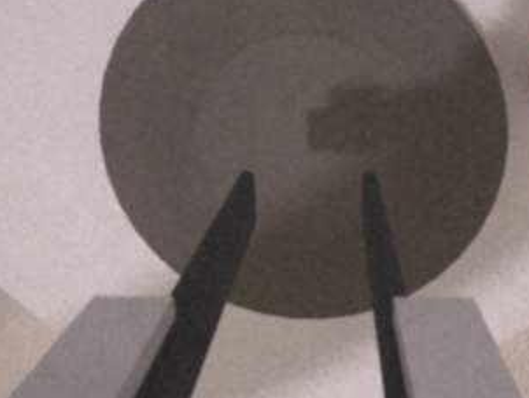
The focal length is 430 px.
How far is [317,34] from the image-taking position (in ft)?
0.692

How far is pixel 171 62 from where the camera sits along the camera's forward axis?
22.6cm

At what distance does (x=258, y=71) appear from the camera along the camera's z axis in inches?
8.93

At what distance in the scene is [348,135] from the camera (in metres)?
0.234

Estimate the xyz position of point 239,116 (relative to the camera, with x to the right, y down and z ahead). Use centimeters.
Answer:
(-1.2, -4.8, 24.1)

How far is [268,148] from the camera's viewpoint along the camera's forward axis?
24.7 centimetres

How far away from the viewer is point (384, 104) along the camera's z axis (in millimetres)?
221

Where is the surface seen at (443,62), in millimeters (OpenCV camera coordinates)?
(90, -69, 196)

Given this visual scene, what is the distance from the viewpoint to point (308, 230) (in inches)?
10.52

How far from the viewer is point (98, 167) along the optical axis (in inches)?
10.95

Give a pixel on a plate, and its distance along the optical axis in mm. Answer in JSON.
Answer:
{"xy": [304, 114], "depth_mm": 233}
